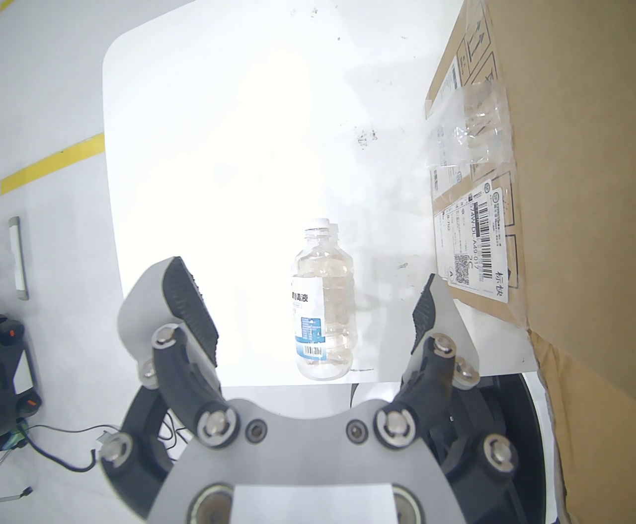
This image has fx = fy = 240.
depth of the spot at (216,279)
(Unit: mm)

343 millimetres.

Roughly how far is the spot at (394,207) from the spot at (206,16) in the actual scene? (Unit: mm)

396 millimetres.

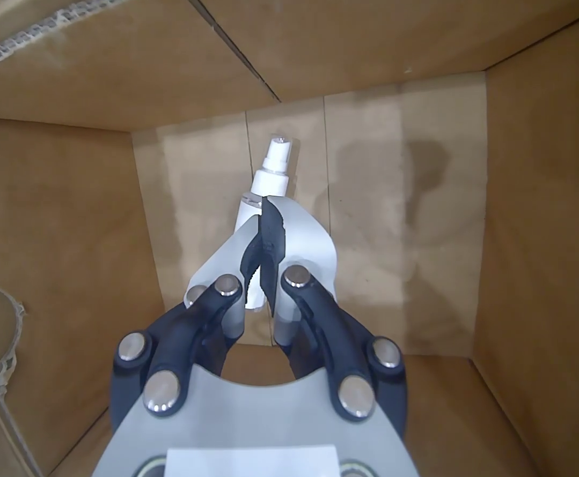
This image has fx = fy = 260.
depth of the spot at (372,158)
(Unit: mm)

272 millimetres.

Roughly how far is the spot at (347,381) from the spot at (378,412) in the actual scene? (Unit: mm)

10 millimetres.

